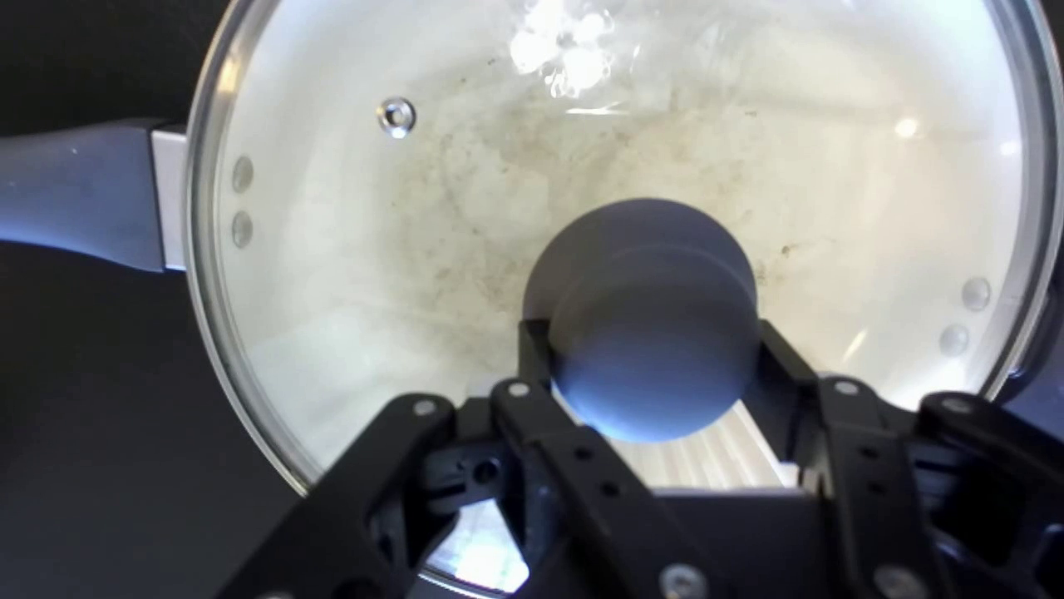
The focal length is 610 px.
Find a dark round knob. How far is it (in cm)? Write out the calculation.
Location: (644, 311)
Endpoints: (596, 209), (704, 428)
Size in pixels = √((704 − 596)² + (428 − 209)²) = 244 px
Physical size ≈ 6.2 cm
Distance from the camera = focal length × physical size / size in pixels = 610 × 6.2 / 244 = 15.5 cm
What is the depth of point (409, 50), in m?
0.225
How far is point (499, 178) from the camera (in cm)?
24.7
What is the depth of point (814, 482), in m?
0.114
